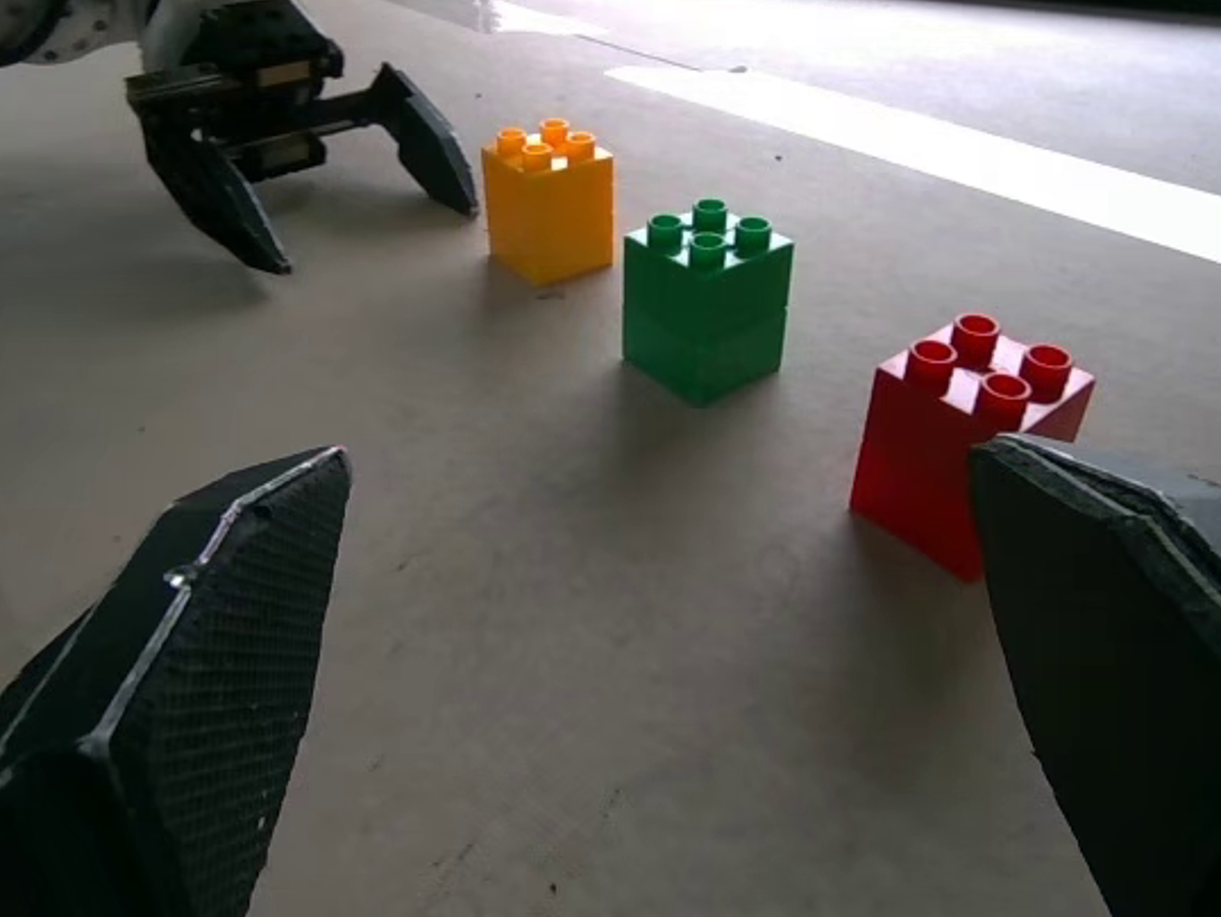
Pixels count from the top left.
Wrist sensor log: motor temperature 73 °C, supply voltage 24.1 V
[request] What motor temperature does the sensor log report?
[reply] The motor temperature is 73 °C.
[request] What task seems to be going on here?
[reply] Robots picking up toy blocks
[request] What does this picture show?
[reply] Orange, green and red toy bricks stand in a row on a grey surface, with black gripper fingers in the foreground and another robot gripper behind.
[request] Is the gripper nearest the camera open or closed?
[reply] Open
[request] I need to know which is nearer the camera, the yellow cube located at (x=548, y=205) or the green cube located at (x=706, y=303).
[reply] green cube
